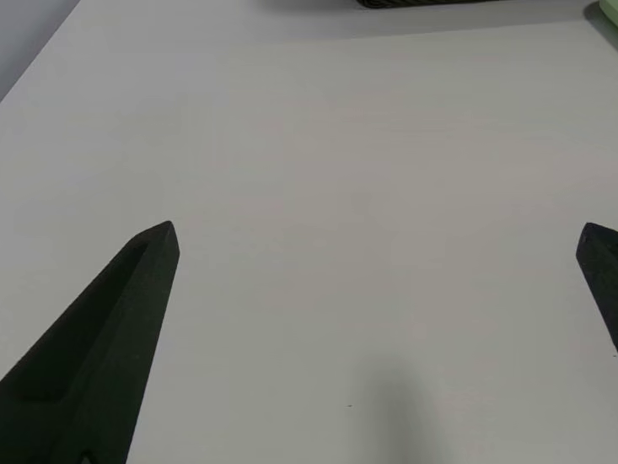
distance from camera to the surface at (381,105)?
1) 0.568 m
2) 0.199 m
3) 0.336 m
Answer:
3
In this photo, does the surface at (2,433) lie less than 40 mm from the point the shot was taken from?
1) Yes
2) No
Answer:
2
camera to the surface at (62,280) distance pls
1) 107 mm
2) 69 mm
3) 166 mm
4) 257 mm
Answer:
4
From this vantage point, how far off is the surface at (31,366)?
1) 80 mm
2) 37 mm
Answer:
1
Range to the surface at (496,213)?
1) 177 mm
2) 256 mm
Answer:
2
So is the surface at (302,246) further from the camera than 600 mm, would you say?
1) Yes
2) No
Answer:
2
